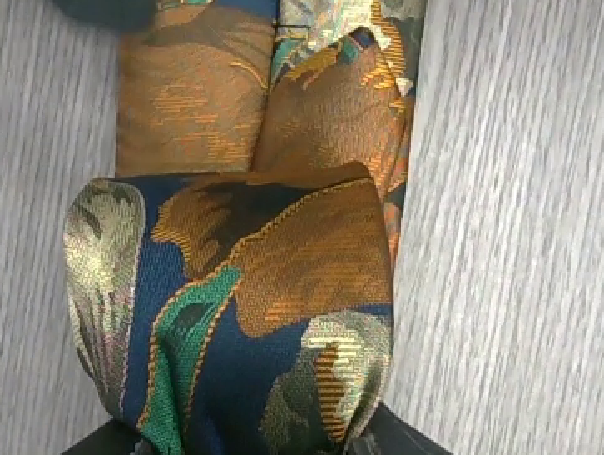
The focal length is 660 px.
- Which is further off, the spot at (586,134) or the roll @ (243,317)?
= spot at (586,134)
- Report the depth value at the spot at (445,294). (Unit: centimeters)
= 16.3
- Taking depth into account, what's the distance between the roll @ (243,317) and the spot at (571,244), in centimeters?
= 10.2
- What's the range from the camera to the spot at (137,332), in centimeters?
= 9.6
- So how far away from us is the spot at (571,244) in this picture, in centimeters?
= 16.4
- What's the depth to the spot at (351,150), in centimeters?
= 15.1
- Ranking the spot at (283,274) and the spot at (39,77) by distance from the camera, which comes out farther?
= spot at (39,77)
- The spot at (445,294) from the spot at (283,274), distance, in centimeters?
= 7.5
